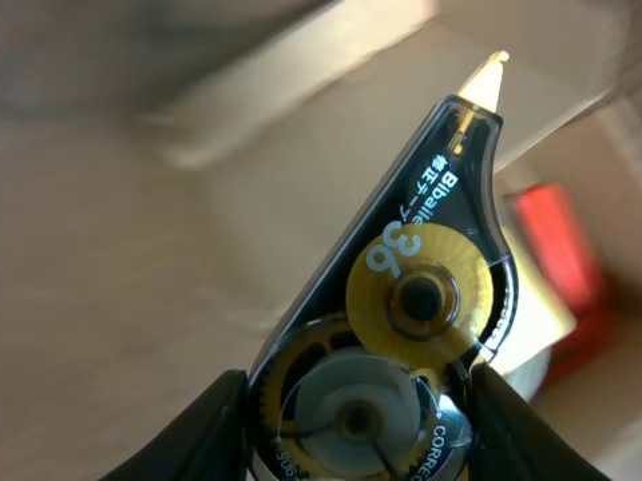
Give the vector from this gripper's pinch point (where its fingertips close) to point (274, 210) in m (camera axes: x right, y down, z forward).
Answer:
(-0.035, -0.054, 0.192)

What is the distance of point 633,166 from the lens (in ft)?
0.651

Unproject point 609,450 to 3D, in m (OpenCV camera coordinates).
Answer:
(0.133, 0.098, 0.191)

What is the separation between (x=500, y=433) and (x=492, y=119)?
55 millimetres

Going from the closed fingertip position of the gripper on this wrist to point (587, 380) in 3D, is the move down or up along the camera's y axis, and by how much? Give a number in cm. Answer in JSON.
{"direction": "down", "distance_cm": 4.6}

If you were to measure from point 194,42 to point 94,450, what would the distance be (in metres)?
0.267

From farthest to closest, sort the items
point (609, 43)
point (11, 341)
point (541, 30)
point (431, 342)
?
point (11, 341)
point (541, 30)
point (609, 43)
point (431, 342)

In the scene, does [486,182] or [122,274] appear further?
[122,274]

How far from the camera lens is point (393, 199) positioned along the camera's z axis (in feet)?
0.261

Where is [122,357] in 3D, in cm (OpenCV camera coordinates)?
(-12.3, 7.3, 27.8)

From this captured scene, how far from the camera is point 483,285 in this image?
0.079 m

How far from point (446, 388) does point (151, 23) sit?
0.985 ft

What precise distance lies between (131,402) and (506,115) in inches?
10.78

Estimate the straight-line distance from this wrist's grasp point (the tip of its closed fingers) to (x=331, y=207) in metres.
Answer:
0.200

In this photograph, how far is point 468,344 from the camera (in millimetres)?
79

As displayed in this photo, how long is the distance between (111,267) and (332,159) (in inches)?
6.15

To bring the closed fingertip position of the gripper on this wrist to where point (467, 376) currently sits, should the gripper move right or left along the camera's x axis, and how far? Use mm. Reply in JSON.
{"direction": "right", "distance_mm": 22}

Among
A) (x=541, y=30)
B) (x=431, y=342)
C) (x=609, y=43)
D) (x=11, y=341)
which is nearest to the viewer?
(x=431, y=342)

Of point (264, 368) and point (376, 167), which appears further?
point (376, 167)

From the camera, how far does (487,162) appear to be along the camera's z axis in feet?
0.261

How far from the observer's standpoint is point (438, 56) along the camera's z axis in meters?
0.286

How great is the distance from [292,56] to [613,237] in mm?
231

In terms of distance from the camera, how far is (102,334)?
27.8 centimetres

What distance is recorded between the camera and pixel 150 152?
11.20 inches

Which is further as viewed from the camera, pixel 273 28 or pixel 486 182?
pixel 273 28

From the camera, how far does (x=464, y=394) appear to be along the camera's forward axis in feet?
0.256

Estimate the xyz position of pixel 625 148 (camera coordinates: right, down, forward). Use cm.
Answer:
(14.6, -4.4, 19.8)
